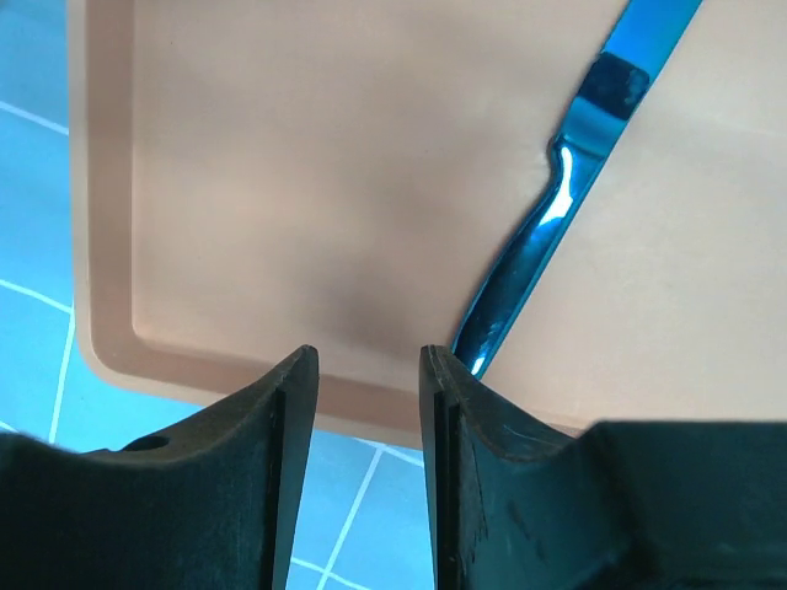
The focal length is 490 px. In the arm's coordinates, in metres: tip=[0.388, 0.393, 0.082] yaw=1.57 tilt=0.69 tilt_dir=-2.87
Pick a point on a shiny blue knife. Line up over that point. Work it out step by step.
Shiny blue knife: at (648, 30)
Where the gripper would land: (393, 319)
Offset right in the picture ~ 0.081 m
Offset up in the picture ~ 0.100 m
Picture right, in the arm's axes = (cos(yaw), sin(yaw)) = (cos(1.57), sin(1.57)) = (0.001, 1.000)
Picture up, in the arm's axes = (-sin(yaw), cos(yaw)) = (-1.000, 0.001)
Move = offset right * picture right + offset up * picture up = 0.081 * (0.001, 1.000) + 0.100 * (-1.000, 0.001) = (-0.100, 0.081) m
New position = tip + move = (0.388, 0.393) + (-0.100, 0.081) = (0.288, 0.474) m
Length of the move = sqrt((-0.100)**2 + 0.081**2) = 0.129 m
Lined up to begin with (within 0.02 m)? 0.129 >= 0.02, so no
